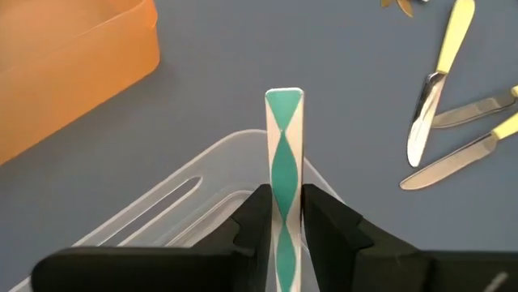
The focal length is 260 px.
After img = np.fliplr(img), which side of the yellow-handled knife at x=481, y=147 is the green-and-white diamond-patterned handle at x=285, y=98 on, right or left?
Right.
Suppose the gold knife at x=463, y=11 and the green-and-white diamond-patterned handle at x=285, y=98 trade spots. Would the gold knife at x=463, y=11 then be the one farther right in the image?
No.
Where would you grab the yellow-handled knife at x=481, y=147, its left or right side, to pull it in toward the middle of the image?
Left.
